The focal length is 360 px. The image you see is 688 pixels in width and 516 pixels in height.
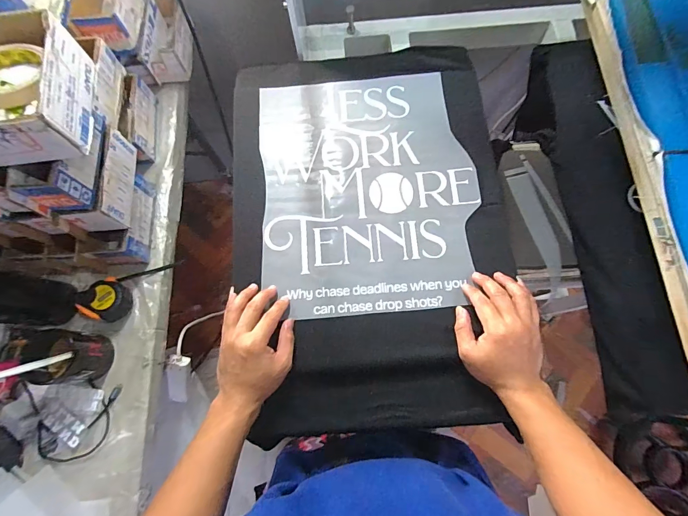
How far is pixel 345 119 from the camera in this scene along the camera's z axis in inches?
22.76

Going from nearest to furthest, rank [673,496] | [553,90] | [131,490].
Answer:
[131,490], [553,90], [673,496]

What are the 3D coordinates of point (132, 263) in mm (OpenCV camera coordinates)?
(-395, 10, 668)

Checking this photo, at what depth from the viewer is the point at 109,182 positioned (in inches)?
21.77

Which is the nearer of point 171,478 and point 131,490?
point 171,478

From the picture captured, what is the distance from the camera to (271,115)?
0.58 metres

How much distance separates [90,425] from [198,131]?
0.81m

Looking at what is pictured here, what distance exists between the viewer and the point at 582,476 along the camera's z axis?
1.154 feet

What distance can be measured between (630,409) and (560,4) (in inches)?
30.70

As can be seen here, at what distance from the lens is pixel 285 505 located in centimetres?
32.3

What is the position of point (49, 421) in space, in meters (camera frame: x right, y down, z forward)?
(-0.499, 0.277, 0.607)

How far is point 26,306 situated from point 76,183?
0.34 m

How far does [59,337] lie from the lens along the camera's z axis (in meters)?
0.59

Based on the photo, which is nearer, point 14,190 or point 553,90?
point 14,190

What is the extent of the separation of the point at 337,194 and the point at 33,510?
2.100 ft

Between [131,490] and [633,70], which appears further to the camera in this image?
[131,490]

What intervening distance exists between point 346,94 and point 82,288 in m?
0.59

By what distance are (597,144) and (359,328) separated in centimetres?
48.1

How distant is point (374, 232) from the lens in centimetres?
52.6

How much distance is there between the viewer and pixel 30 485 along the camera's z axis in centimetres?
53.2

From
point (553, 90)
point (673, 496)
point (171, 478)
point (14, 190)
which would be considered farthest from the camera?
point (673, 496)

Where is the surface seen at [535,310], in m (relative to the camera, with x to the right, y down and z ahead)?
(0.243, 0.067, 0.454)

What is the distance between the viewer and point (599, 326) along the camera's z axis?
56.2 centimetres
